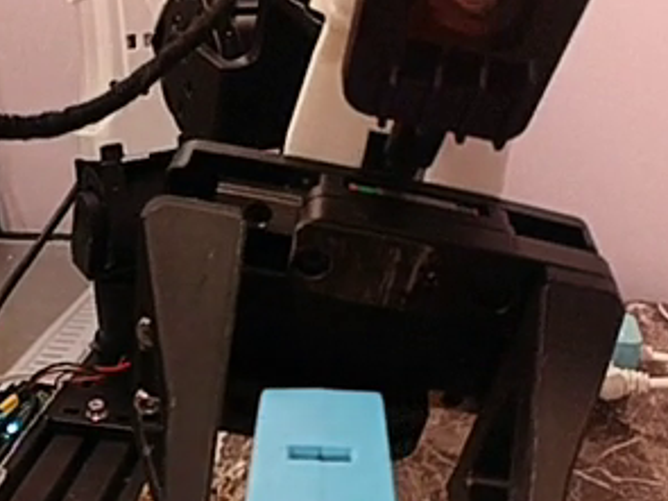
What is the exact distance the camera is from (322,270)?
16.3 cm

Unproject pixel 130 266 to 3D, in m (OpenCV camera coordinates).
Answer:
(-0.126, 0.009, 0.470)

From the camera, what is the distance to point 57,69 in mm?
682

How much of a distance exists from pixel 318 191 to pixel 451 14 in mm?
55

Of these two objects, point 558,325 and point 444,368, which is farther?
point 444,368

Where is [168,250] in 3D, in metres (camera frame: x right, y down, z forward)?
(-0.031, 0.000, 0.144)

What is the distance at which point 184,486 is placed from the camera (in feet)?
0.392

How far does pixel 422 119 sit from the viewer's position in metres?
0.141

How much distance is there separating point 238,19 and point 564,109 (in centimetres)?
44.4

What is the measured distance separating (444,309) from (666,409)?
1.251ft

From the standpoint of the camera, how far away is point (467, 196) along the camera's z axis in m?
0.180

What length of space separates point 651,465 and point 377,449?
0.396 meters

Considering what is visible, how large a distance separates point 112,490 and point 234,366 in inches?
10.04

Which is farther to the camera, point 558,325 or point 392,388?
point 392,388

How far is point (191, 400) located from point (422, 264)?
5.8 cm

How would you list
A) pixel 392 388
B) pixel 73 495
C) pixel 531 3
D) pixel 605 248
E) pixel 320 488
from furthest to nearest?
pixel 605 248, pixel 73 495, pixel 392 388, pixel 531 3, pixel 320 488

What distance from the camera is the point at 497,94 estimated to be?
0.135m

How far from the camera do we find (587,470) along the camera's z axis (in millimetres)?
419

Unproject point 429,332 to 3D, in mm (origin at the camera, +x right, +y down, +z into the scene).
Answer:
(22, 19, 178)

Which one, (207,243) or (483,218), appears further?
(483,218)

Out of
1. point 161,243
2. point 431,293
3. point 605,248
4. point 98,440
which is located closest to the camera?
point 161,243

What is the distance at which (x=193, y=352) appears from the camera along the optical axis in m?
0.133

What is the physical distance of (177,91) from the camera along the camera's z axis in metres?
0.289
